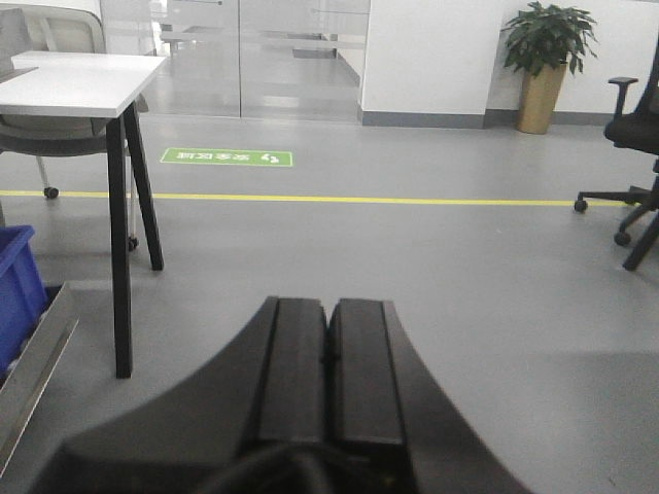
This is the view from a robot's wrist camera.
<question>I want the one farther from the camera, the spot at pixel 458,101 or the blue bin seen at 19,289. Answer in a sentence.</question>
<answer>Comparing how far the spot at pixel 458,101 and the blue bin seen at 19,289 are from the camera, the farther is the spot at pixel 458,101.</answer>
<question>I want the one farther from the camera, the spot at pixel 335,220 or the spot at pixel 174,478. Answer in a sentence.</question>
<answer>Checking the spot at pixel 335,220 against the spot at pixel 174,478, the farther from the camera turns out to be the spot at pixel 335,220.</answer>
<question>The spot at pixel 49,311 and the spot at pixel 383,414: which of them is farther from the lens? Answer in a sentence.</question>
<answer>Of the spot at pixel 49,311 and the spot at pixel 383,414, the more distant from the viewpoint is the spot at pixel 49,311.</answer>
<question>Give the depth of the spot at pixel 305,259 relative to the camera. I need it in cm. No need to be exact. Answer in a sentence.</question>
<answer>The spot at pixel 305,259 has a depth from the camera of 199 centimetres.</answer>
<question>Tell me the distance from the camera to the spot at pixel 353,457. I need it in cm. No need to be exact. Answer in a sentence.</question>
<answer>Along the camera's viewing axis, the spot at pixel 353,457 is 8 centimetres out.</answer>
